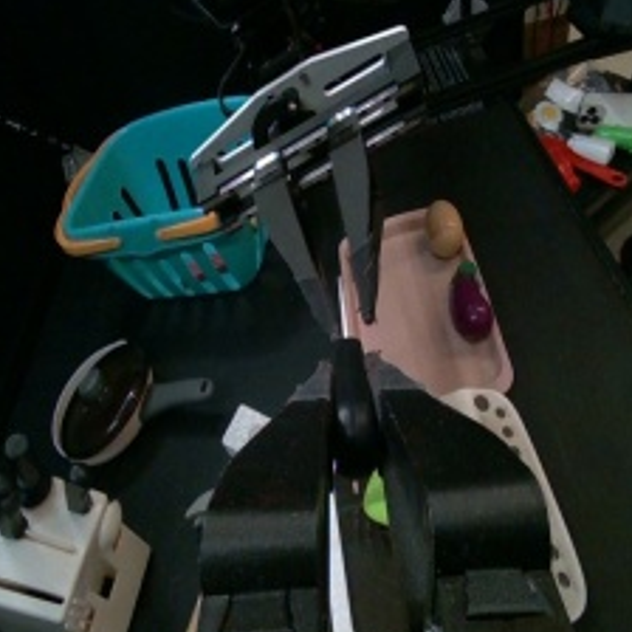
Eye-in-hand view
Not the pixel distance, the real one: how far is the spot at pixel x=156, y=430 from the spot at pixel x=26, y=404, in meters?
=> around 0.218 m
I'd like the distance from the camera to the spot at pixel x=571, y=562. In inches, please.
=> around 11.9 in
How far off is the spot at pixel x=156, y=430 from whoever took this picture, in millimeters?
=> around 496 mm
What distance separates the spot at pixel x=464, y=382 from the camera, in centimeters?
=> around 41.8 cm
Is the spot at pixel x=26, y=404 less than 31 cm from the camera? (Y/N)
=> N
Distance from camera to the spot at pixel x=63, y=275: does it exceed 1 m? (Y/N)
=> N
